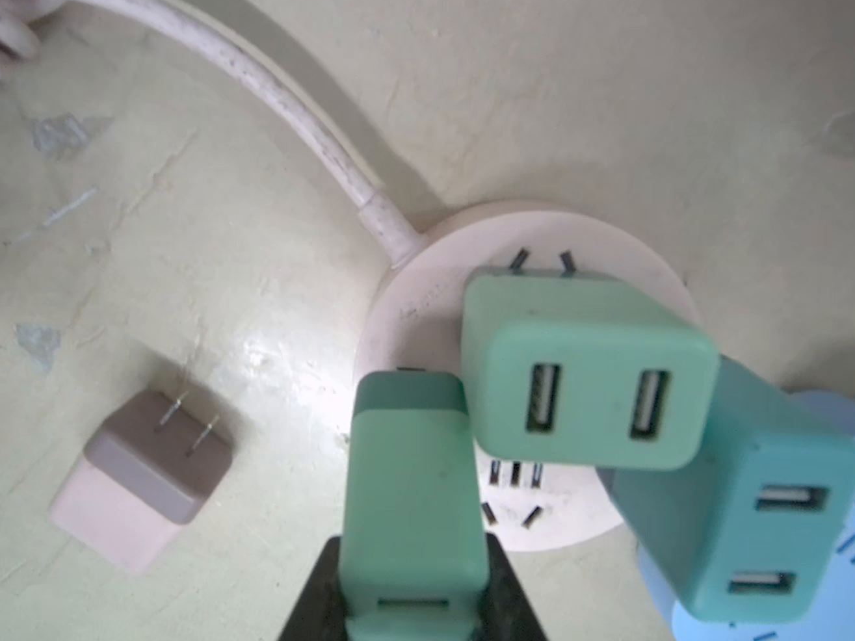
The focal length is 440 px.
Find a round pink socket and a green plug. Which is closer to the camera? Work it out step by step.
Round pink socket: at (420, 285), depth: about 11.6 cm
Green plug: at (410, 495), depth: about 8.1 cm
Comparison: 8.1 < 11.6
Closer to the camera: green plug
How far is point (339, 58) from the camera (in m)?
0.129
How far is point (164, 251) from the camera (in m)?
0.147
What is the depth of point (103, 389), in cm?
16.3
